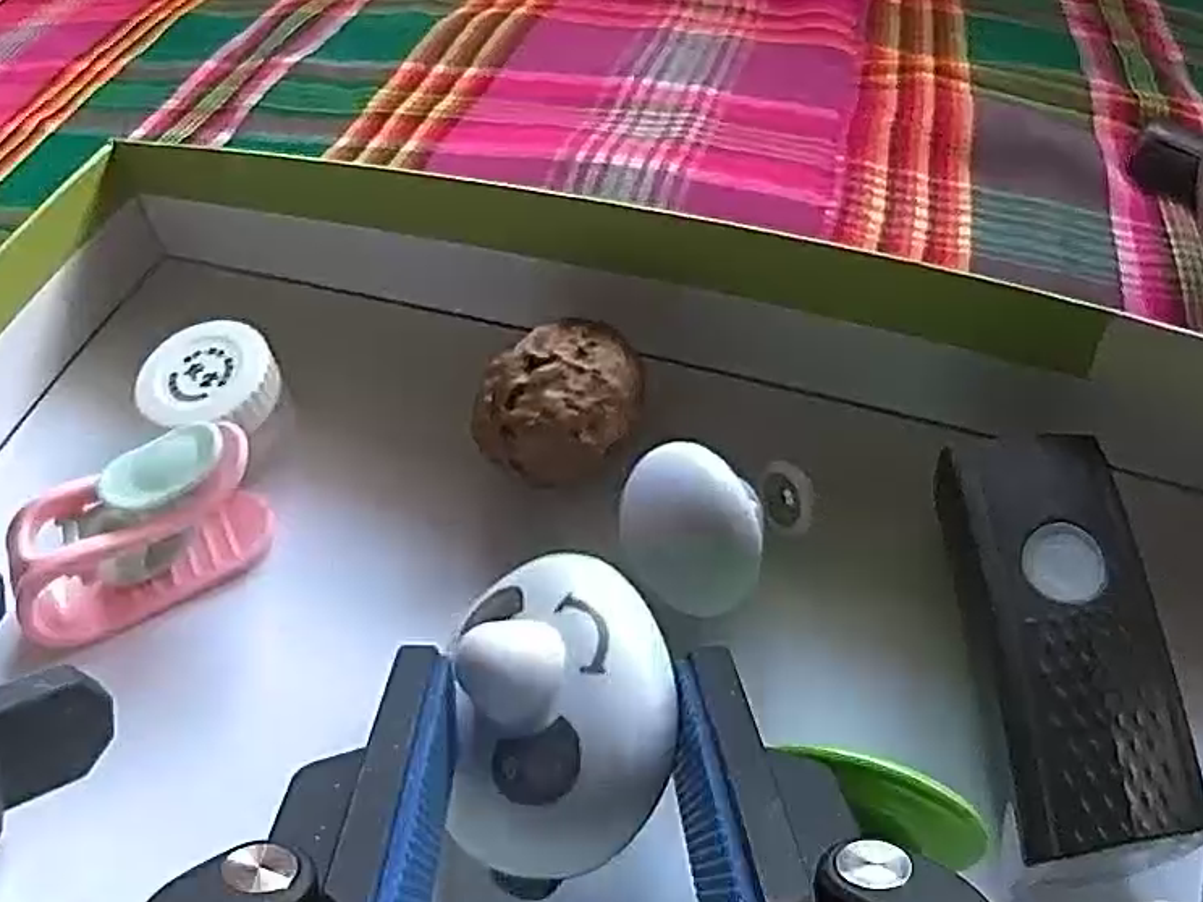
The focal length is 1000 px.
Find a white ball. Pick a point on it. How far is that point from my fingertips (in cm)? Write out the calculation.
Where the fingertips would meet: at (559, 702), depth ≈ 12.9 cm
White ball: at (689, 514), depth ≈ 13.9 cm
Forward = object depth − fingertip depth = 13.9 − 12.9 = 1.0 cm
Right of the fingertips ≈ 1.8 cm
Down from the fingertips ≈ -2.4 cm
Total distance = √(forward² + right² + down²) = √(1.0² + 1.8² + (-2.4)²) = 3.2 cm
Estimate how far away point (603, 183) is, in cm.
22.2
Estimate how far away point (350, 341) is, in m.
0.20
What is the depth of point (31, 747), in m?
0.12
